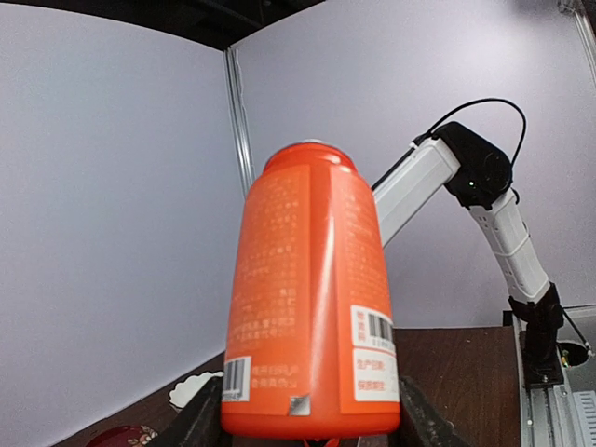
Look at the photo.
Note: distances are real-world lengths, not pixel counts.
**Question:** How far would I have to move to get from the point at (299,17) to the point at (258,250) in a straight line?
**Answer:** 99.2 centimetres

**Question:** Judging by depth only, is the point at (528,214) nearer to the viewer than the point at (258,250)? True or false?
**Answer:** False

**Question:** Could you tell me how far apart the point at (397,297) and the point at (94,394) really are?
**Answer:** 78.2 centimetres

**Question:** i need the depth for the point at (331,372)
**Answer:** 6.8 centimetres

